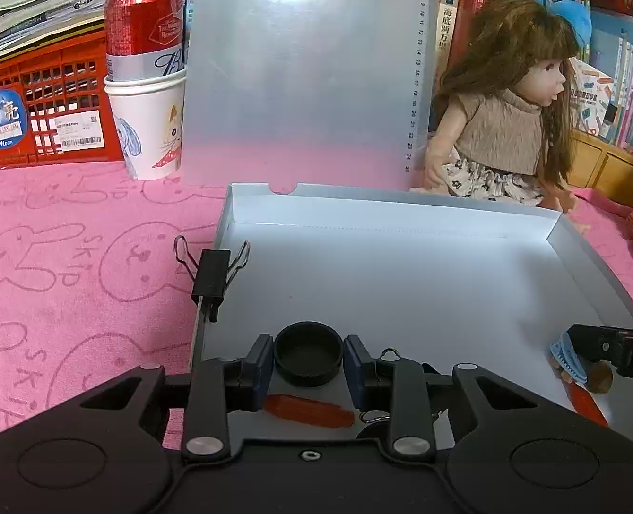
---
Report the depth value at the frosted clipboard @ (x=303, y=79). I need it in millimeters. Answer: 276 millimetres
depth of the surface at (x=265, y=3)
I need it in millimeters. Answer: 245 millimetres
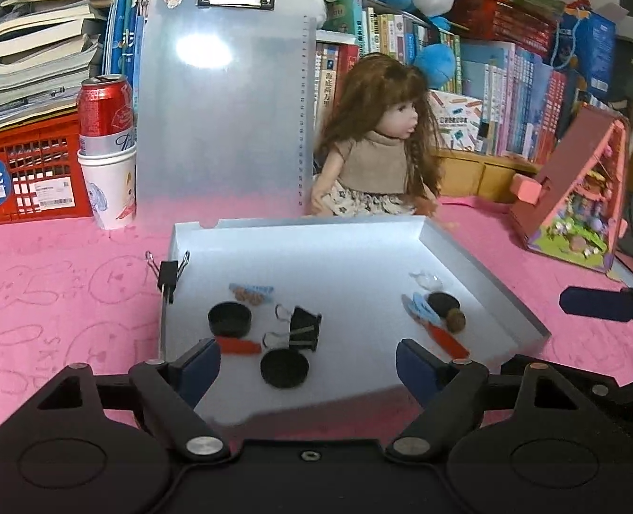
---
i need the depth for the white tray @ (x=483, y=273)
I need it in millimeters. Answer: 331 millimetres
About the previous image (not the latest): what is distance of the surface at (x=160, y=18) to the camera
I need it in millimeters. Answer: 199 millimetres
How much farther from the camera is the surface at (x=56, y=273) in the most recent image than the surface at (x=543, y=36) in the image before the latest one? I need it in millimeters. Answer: 79 millimetres
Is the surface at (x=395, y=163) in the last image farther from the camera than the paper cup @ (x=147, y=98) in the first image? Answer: yep
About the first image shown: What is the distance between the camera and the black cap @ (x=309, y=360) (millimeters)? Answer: 164 millimetres
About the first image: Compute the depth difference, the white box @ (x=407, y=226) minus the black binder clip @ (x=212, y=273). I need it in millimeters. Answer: 93 millimetres
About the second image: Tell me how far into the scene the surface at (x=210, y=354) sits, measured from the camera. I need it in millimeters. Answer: 127 millimetres
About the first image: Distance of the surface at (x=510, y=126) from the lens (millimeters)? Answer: 287 millimetres
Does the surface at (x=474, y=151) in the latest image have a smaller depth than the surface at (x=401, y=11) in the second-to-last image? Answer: nope
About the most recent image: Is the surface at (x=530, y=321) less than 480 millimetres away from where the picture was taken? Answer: yep
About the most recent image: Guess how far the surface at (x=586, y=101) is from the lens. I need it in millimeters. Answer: 537 millimetres
